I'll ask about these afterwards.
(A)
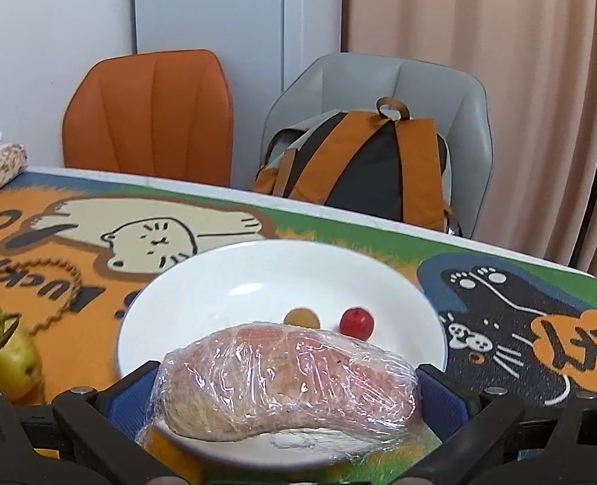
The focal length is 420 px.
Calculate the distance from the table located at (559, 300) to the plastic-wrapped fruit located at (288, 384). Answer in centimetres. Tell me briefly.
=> The distance is about 35.0 centimeters.
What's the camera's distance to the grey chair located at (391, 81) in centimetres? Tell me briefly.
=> Depth: 82.6 centimeters.
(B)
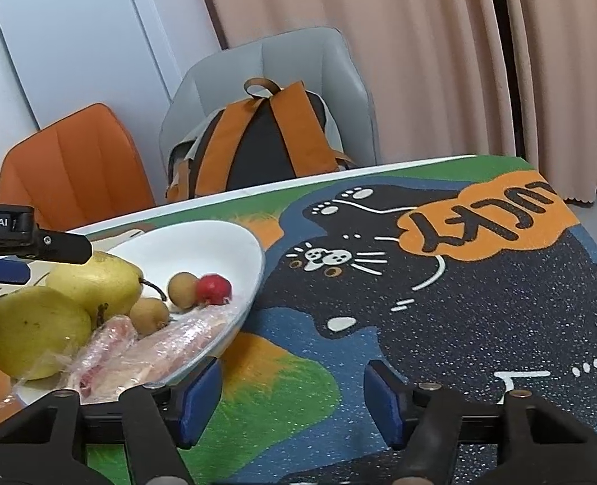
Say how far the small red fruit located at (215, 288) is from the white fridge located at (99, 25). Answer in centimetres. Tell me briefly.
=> Straight line: 105.6 centimeters.
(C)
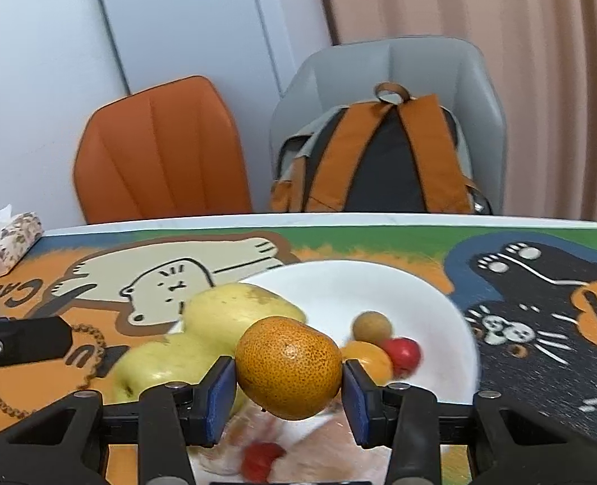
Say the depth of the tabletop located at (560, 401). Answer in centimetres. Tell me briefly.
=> About 20.8 centimeters.
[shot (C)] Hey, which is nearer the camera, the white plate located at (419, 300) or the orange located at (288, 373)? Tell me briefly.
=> The orange, it seems.
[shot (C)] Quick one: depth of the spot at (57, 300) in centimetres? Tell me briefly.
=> Roughly 45.4 centimeters from the viewpoint.
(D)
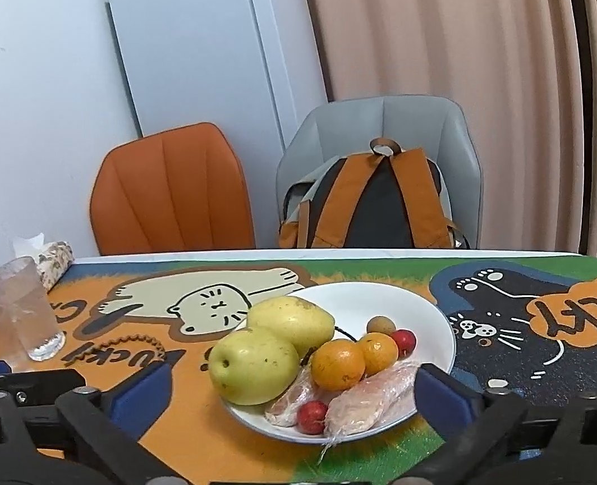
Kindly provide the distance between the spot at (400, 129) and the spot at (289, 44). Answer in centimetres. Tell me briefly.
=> Estimated: 49.0 centimeters.
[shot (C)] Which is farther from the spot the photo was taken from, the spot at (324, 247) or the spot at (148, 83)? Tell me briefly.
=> The spot at (148, 83) is deeper.
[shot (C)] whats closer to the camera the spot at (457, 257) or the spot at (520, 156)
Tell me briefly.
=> The nearer one is the spot at (457, 257).
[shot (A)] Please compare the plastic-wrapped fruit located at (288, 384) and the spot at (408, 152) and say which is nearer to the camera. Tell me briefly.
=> The plastic-wrapped fruit located at (288, 384).
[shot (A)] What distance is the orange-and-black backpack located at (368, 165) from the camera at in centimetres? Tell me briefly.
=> I'd estimate 71.1 centimeters.
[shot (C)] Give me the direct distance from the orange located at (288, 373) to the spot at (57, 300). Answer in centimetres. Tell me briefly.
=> It's about 44.1 centimeters.
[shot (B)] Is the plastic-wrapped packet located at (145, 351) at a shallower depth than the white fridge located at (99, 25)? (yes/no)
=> yes
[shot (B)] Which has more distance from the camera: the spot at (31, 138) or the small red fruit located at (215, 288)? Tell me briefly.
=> The more distant is the spot at (31, 138).
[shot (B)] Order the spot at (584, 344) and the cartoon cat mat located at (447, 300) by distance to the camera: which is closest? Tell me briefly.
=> The nearer one is the spot at (584, 344).
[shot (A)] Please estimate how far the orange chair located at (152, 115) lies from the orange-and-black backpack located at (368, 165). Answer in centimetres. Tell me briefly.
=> I'd say 67.2 centimeters.
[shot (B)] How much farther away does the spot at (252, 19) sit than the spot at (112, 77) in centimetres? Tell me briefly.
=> Roughly 31.6 centimeters.
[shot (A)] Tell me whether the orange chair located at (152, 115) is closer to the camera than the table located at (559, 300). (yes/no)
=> no
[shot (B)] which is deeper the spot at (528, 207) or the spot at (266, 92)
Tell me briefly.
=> Probably the spot at (266, 92).
